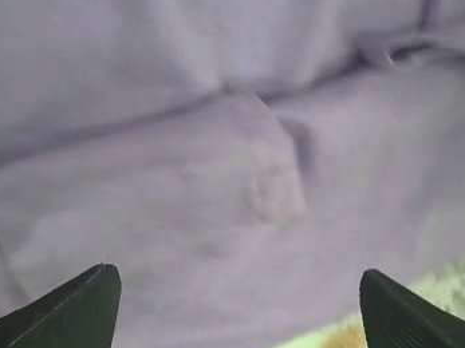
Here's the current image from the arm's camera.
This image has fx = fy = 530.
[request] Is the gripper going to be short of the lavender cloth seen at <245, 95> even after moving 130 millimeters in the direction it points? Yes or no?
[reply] No
